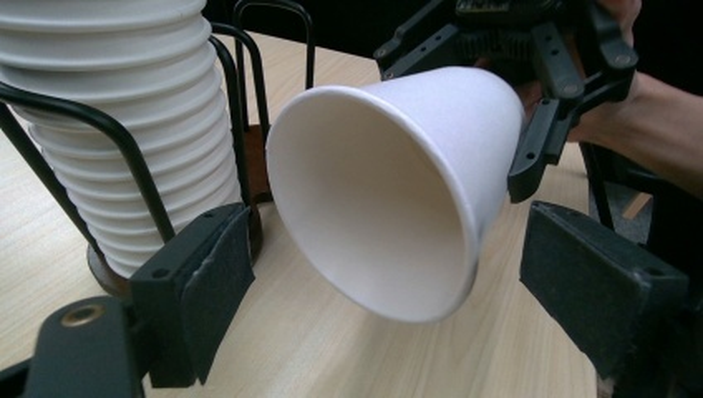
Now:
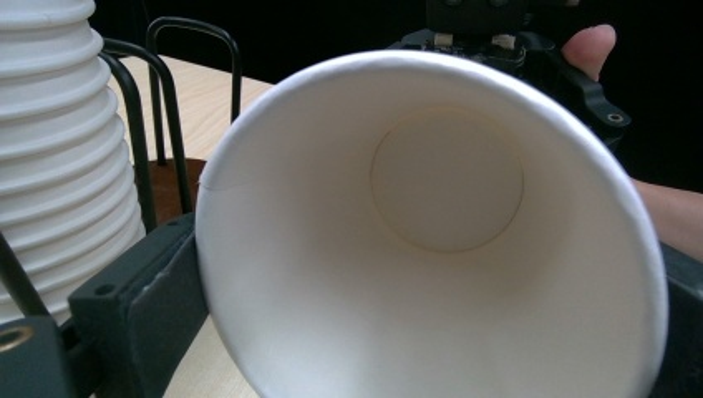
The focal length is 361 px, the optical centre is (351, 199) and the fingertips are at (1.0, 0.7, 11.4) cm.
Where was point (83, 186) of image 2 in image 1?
[198, 147]
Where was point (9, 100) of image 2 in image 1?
[151, 81]
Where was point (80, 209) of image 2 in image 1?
[196, 166]
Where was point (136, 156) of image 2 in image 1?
[233, 123]
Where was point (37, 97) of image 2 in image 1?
[168, 77]
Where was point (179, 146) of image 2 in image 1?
[265, 113]
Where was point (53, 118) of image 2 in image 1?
[179, 93]
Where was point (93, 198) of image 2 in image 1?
[204, 157]
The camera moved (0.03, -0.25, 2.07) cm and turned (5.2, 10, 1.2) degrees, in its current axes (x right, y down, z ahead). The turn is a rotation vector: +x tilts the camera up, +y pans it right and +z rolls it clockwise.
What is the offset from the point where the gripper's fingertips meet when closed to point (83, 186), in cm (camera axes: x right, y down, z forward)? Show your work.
In image 1: (198, 147)
Lens distortion: small
With the camera's turn undone = (198, 147) rotated by (-5.2, -10, -1.2) degrees = (118, 181)
Disparity in x = 118 − 83 = 35 px
Pixels from centre = 118 − 351 = -233 px
Depth = (focal length × move right − pixels from centre × move ahead) / disparity = (361 × 0.03 − (-233) × 2.07) / 35 = (10.83 − (-482.31)) / 35 = 493.14 / 35 = 14.1 cm
Right of the camera = (x − centre x) × depth / focal length = (83 − 351) × 14.1 / 361 = -10.5 cm
Down from the camera = (y − centre y) × depth / focal length = (186 − 199) × 14.1 / 361 = -0.5 cm
Offset = (right, down, depth) − fingertips = (-10.5, -0.5, 14.1) − (1.0, 0.7, 11.4) = (-11.5, -1.2, 2.7) cm
Between the fingers? no
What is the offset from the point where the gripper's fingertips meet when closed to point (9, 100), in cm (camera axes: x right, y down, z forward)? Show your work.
In image 1: (151, 81)
Lens distortion: small
With the camera's turn undone = (151, 81) rotated by (-5.2, -10, -1.2) degrees = (63, 110)
Disparity in x = 63 − 9 = 54 px
Pixels from centre = 63 − 351 = -288 px
Depth = (focal length × move right − pixels from centre × move ahead) / disparity = (361 × 0.03 − (-288) × 2.07) / 54 = (10.83 − (-596.16)) / 54 = 606.99 / 54 = 11.2 cm
Right of the camera = (x − centre x) × depth / focal length = (9 − 351) × 11.2 / 361 = -10.6 cm
Down from the camera = (y − centre y) × depth / focal length = (100 − 199) × 11.2 / 361 = -3.1 cm
Offset = (right, down, depth) − fingertips = (-10.6, -3.1, 11.2) − (1.0, 0.7, 11.4) = (-11.6, -3.8, -0.2) cm
Between the fingers? no
